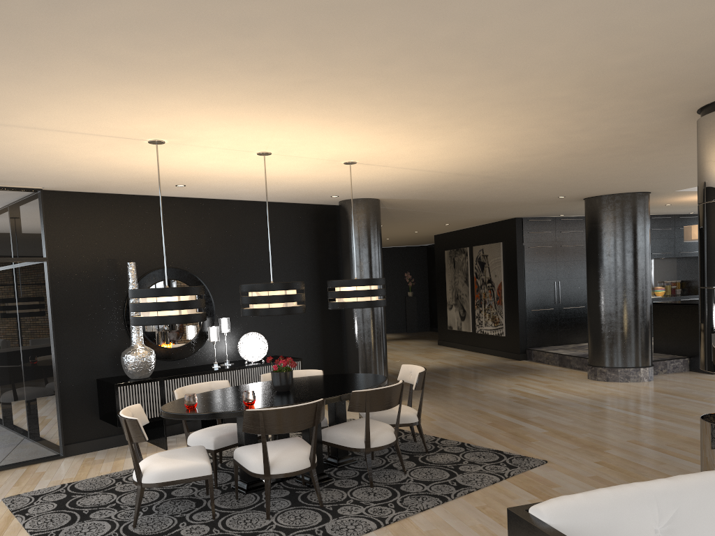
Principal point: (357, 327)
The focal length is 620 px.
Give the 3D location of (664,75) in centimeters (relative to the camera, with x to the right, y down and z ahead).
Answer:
(175, -144, 352)

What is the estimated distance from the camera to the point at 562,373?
1015 centimetres

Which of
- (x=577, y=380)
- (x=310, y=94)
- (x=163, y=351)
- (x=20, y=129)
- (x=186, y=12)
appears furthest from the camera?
(x=577, y=380)

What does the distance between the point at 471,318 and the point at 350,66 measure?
10889 mm

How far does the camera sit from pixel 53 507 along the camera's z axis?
481 cm

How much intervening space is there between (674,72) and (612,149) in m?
2.21

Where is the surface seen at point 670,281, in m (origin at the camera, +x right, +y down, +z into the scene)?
(6.84, -0.99, 13.46)

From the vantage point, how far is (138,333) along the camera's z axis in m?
6.40

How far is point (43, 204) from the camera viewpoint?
6.14m

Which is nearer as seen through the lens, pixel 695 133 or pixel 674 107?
pixel 674 107

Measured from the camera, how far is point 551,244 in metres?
11.9

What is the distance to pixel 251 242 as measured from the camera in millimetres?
7698

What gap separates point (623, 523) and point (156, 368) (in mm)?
5719

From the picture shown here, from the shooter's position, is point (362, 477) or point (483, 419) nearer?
point (362, 477)

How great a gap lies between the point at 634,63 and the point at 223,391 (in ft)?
12.7

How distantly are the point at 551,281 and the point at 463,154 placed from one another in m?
7.08

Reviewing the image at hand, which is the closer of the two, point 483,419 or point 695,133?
point 695,133

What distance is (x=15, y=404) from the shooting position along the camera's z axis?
607 centimetres

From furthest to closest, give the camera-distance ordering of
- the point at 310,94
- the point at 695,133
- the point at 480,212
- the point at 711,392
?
1. the point at 480,212
2. the point at 711,392
3. the point at 695,133
4. the point at 310,94

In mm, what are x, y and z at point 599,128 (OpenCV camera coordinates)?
(1870, -1534, 4765)

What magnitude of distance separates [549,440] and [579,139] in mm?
2851

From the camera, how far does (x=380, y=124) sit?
14.1 ft

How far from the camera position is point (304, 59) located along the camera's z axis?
300 centimetres
